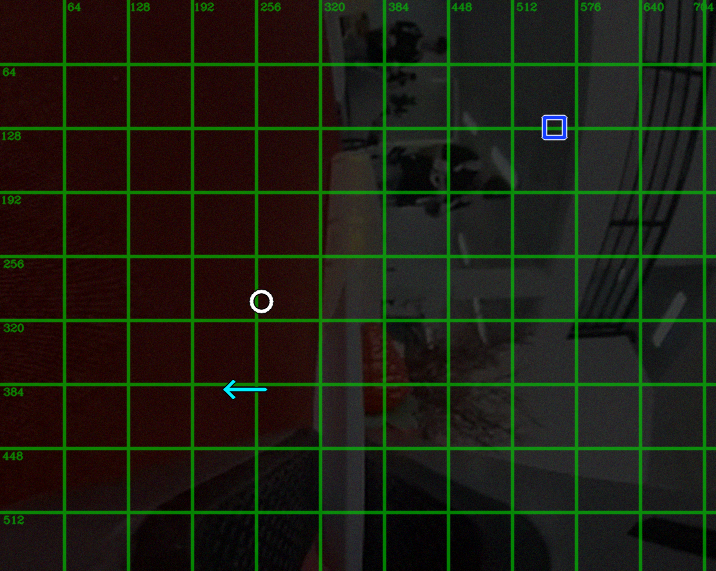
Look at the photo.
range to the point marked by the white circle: 7.6 in
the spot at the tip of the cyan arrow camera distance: 5.9 in
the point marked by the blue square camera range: 113.2 in
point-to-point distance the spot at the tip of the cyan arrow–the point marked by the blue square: 146.5 in
